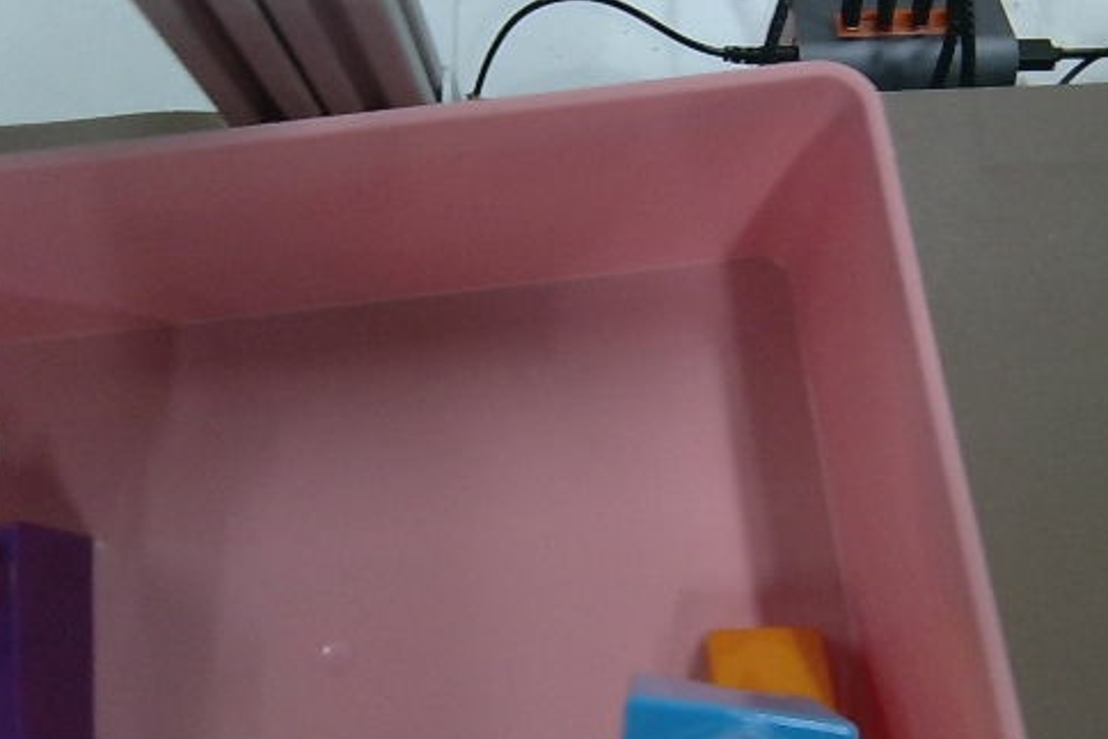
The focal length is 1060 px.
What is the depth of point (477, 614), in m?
0.313
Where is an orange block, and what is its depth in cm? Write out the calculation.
Position in the image: (756, 660)
Edge pixels: (707, 645), (830, 670)
Apparent size = √((830 - 707)² + (670 - 645)²) = 126 px
Actual size ≈ 3.3 cm
Depth = focal length · actual size / apparent size = 1060 · 3.3 / 126 = 27.8 cm
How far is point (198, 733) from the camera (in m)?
0.304
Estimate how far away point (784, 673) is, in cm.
28.0
